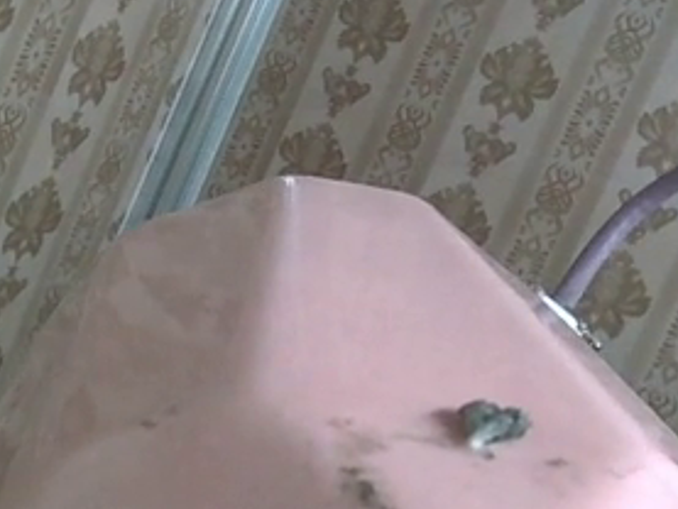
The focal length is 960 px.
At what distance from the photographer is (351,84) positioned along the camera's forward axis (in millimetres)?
857

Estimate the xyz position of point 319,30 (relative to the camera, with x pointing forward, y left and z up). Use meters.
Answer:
(0.870, 0.018, 0.203)

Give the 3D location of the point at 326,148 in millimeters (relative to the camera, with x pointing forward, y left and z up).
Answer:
(861, 11, 95)

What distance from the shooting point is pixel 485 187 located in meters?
0.81

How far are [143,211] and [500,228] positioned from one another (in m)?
0.33

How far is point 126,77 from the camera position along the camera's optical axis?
31.38 inches

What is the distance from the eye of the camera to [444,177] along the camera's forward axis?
32.49 inches

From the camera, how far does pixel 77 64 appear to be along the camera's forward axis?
2.415ft

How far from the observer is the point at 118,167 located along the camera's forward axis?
83.9cm

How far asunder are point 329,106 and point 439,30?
118 mm

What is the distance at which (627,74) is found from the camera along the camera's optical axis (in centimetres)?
78.2

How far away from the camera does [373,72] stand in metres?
0.85

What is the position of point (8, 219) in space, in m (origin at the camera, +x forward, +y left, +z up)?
(0.740, 0.258, 0.028)

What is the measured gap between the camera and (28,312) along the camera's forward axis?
0.81 m
